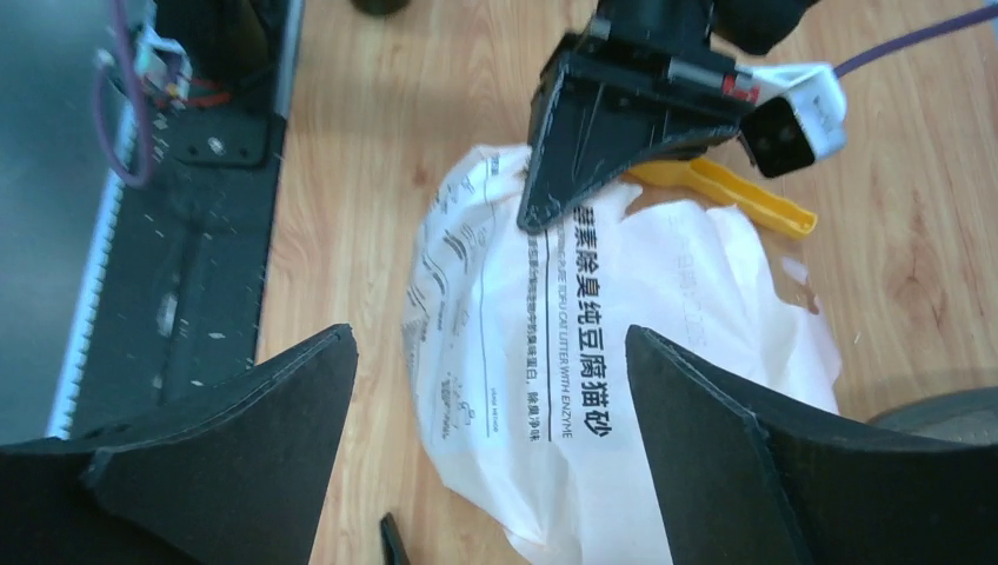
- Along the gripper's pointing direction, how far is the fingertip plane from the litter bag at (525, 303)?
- 6.5 cm
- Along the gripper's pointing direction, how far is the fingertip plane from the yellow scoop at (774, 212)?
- 23.7 cm
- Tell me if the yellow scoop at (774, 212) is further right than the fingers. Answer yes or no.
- yes
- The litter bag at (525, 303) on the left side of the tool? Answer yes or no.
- no
